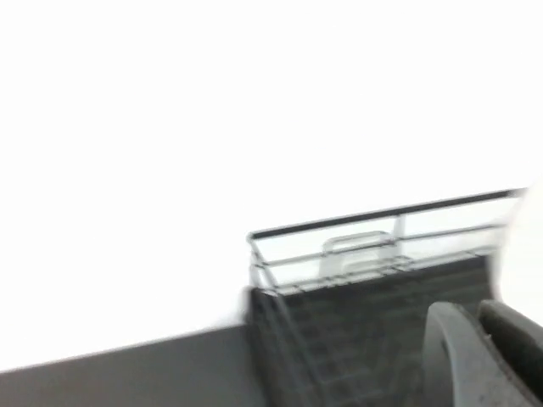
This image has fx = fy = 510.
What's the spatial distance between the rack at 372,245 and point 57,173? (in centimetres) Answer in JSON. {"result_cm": 40.7}
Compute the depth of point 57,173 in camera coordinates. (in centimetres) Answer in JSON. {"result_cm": 53.7}
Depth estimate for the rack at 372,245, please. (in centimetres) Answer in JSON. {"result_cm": 70.2}
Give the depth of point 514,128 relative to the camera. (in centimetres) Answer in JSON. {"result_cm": 65.1}
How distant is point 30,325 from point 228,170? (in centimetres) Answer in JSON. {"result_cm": 30.6}
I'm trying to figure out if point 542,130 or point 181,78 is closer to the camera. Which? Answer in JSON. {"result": "point 181,78"}
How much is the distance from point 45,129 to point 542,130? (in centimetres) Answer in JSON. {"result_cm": 59.2}
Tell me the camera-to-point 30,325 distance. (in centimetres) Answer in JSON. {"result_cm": 62.4}
